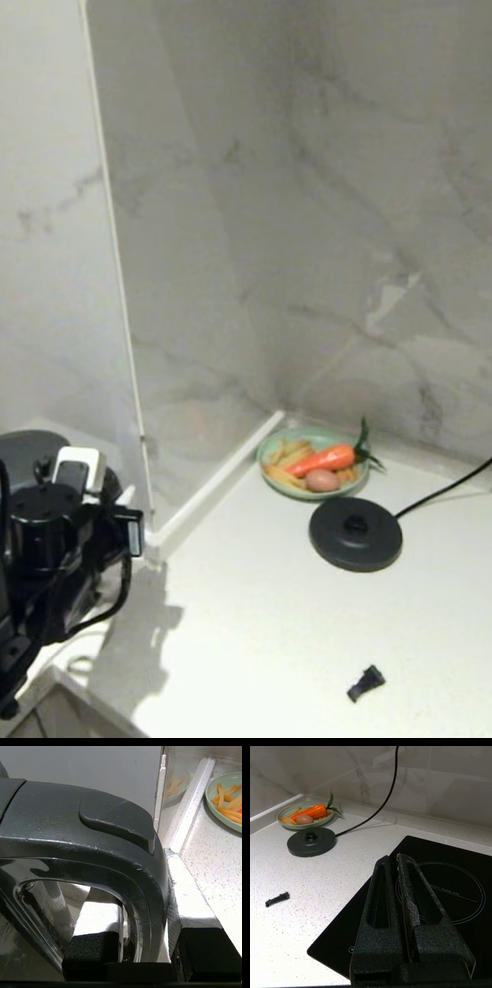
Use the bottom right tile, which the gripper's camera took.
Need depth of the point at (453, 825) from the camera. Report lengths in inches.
24.5

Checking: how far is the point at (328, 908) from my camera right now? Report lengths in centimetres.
45.4

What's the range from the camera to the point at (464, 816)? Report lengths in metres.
0.598

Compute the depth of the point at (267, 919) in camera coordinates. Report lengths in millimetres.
442

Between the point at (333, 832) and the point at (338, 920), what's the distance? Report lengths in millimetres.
323

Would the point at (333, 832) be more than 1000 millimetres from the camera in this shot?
no

